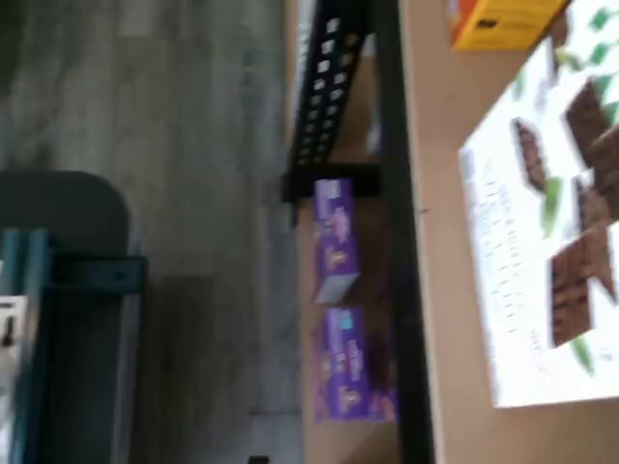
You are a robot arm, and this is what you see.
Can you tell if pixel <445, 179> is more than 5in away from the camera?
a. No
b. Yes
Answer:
b
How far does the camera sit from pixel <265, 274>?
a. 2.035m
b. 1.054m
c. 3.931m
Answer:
b
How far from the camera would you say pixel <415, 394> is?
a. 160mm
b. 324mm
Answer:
b
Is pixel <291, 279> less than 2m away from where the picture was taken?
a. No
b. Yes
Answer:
b
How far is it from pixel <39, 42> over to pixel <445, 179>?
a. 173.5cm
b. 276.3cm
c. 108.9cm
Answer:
c
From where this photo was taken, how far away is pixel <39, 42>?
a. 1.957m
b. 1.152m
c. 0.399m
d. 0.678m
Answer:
b
